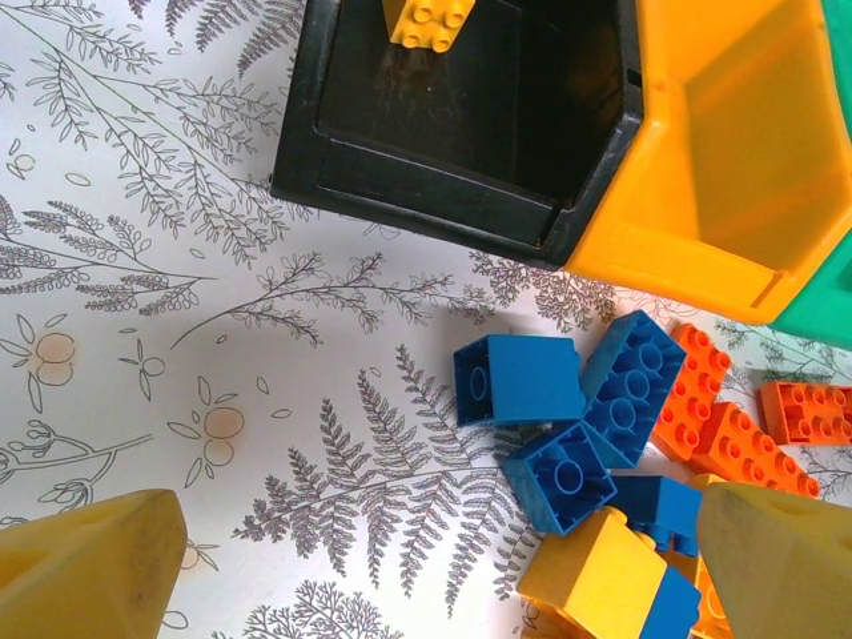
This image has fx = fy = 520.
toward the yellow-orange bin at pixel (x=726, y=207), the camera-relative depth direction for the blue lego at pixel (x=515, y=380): farther
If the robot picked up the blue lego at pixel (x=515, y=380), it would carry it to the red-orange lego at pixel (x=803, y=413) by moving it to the right in the frame.
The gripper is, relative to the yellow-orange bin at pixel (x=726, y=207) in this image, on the left.
